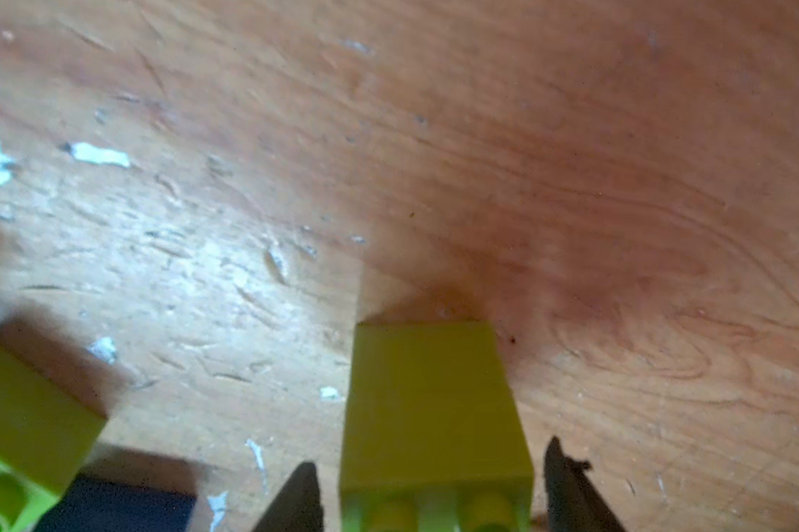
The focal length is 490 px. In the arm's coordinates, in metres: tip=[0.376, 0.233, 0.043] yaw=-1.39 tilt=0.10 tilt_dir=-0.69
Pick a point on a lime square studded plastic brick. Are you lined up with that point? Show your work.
Lime square studded plastic brick: pixel (437, 447)
Spot straight below the gripper: (440, 490)
Offset right in the image ≈ -0.001 m
Offset up in the image ≈ 0.016 m
Image right, in the arm's axes = (cos(yaw), sin(yaw)) = (cos(-1.39), sin(-1.39)) = (0.180, -0.984)
Image up, in the arm's axes = (-sin(yaw), cos(yaw)) = (0.984, 0.180)
Move = offset right · image right + offset up · image up = -0.001 · (0.180, -0.984) + 0.016 · (0.984, 0.180) = (0.016, 0.004) m
Target = tip + move = (0.376, 0.233) + (0.016, 0.004) = (0.392, 0.237) m
Length of the move = √(0.016² + 0.004²) = 0.016 m
Lined up (within 0.02 m)? 0.016 < 0.02, so yes
